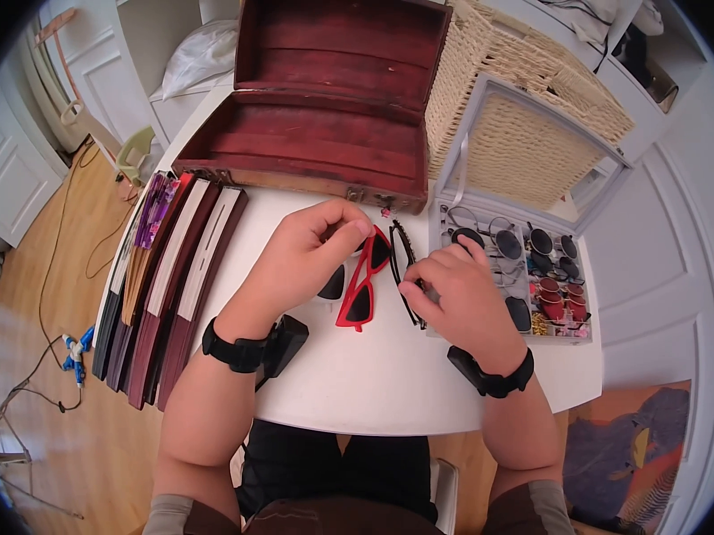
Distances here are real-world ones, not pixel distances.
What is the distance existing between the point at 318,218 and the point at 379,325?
0.552 feet

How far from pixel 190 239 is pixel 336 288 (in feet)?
0.68

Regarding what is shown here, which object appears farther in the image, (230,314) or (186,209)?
(186,209)

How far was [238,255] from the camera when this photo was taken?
0.35 metres

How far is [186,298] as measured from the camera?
30.4cm

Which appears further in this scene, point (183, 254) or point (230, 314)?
point (183, 254)

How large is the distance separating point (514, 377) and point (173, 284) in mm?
413

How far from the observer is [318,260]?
22.7cm

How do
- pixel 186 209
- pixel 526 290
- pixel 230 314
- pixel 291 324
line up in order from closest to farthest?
1. pixel 230 314
2. pixel 291 324
3. pixel 186 209
4. pixel 526 290

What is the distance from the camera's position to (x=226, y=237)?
346 millimetres

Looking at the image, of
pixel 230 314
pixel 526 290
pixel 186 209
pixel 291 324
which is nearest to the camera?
pixel 230 314

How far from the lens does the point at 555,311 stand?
0.34 meters

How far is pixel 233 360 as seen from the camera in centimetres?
22.0

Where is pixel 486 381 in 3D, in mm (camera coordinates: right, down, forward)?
(141, 123, 255)

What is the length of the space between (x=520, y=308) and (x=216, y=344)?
382mm

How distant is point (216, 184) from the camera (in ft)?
1.11

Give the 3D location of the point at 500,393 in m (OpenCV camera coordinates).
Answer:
(0.154, 0.134, 0.243)

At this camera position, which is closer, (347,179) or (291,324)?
(291,324)

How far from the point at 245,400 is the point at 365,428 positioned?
0.14 m

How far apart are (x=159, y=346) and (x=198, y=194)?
20.8 cm

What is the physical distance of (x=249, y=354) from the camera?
22.8 centimetres

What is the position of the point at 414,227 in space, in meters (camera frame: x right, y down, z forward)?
(0.085, -0.059, 0.397)

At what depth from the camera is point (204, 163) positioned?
0.33 meters
